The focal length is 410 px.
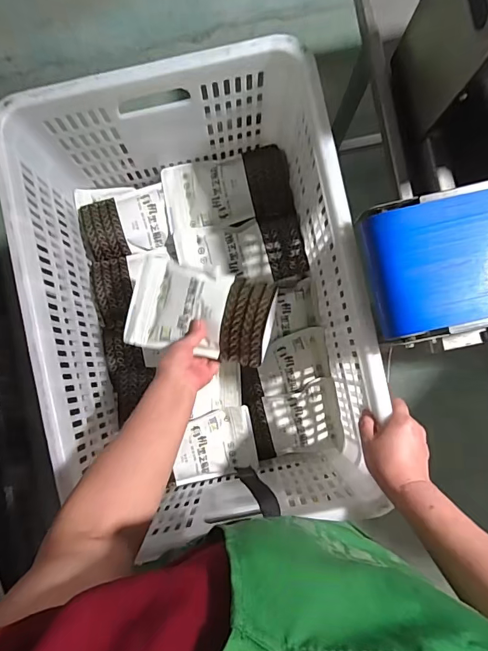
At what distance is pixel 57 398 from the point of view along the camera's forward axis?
0.52 metres

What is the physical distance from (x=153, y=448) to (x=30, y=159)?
43.7cm

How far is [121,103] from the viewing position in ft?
1.89

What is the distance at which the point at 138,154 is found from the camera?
712 mm

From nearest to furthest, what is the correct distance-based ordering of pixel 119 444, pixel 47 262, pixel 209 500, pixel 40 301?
pixel 119 444, pixel 40 301, pixel 47 262, pixel 209 500

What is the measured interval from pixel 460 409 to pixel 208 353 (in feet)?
3.23

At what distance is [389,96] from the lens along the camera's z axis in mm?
584

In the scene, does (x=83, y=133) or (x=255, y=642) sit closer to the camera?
(x=255, y=642)

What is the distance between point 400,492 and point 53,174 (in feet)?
2.16

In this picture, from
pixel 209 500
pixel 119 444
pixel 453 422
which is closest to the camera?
pixel 119 444

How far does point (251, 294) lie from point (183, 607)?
1.375 feet

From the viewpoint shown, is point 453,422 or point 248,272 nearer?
point 248,272

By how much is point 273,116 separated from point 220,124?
0.10 metres

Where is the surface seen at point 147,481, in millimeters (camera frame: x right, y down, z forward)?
(-101, 164, 422)

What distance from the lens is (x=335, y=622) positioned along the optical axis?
22.0 centimetres

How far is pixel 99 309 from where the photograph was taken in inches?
28.18

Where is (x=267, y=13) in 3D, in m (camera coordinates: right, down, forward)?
(0.066, -0.911, 1.282)

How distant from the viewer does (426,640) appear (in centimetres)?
20.9

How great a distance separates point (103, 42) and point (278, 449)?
1.24 meters

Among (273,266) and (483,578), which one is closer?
(483,578)

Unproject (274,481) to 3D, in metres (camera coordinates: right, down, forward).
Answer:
(0.049, 0.253, 0.656)

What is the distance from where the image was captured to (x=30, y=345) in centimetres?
51.0

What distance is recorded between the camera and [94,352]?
26.64 inches
